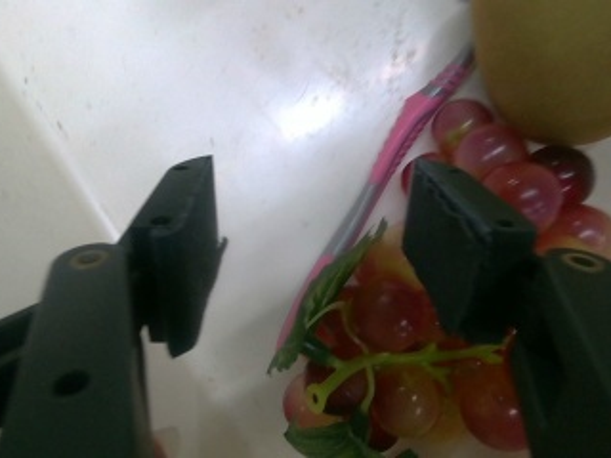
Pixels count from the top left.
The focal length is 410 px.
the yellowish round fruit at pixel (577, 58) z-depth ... 4 inches.
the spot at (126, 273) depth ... 3 inches.
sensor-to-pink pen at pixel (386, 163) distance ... 6 inches.
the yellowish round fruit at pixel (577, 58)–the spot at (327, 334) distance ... 4 inches.
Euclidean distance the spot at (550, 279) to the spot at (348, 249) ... 4 inches.
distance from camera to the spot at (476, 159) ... 5 inches.
